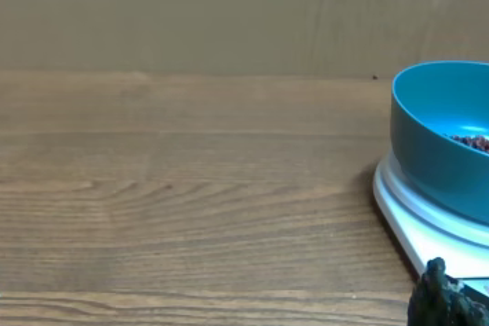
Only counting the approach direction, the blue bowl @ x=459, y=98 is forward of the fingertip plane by 304 mm.
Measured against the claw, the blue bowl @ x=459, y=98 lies right.
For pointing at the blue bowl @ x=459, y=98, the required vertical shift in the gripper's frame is down.
